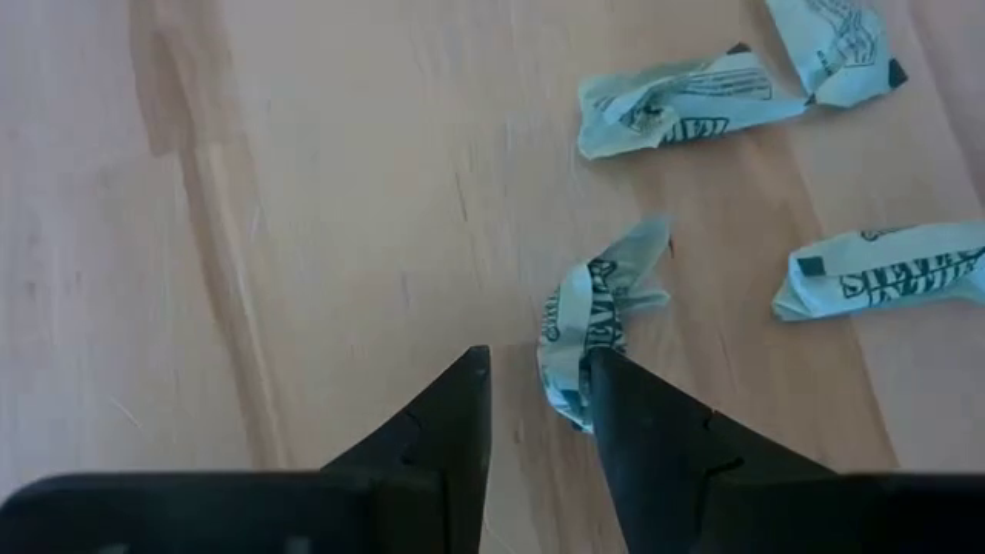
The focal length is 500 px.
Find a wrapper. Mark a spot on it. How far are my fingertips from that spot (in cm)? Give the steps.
Where the fingertips would meet: pixel (543, 369), depth ≈ 11.0 cm
Wrapper: pixel (562, 383), depth ≈ 10.9 cm
Ahead = object depth - fingertip depth = 10.9 - 11.0 = -0.1 cm
Right of the fingertips ≈ 0.4 cm
Down from the fingertips ≈ 0.3 cm
Distance = √(ahead² + right² + down²) = √((-0.1)² + 0.4² + 0.3²) = 0.5 cm
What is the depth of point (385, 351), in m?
0.123
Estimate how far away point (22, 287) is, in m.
0.121
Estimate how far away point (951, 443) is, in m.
0.125
